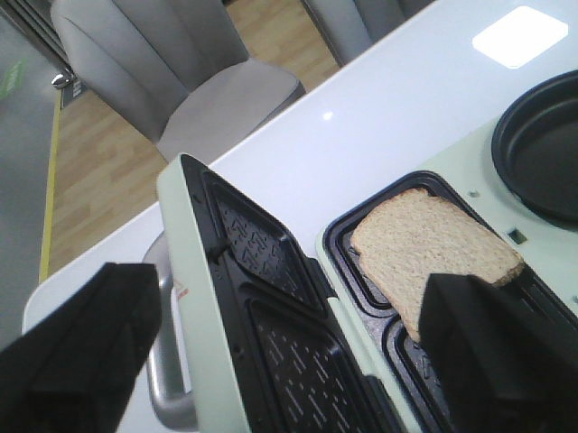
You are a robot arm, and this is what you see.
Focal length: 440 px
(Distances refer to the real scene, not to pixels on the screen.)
Prompt: I'm wondering how far point (562, 252) is from point (180, 59).
Response: 136.1 cm

Prompt: Which one is deeper in the image, point (336, 314) or point (180, 59)?
Response: point (180, 59)

Prompt: What's the distance to point (562, 252) from the camera position?
Response: 34.9 cm

Prompt: Point (396, 348) and point (293, 92): which of them is farther from the lens?
Response: point (293, 92)

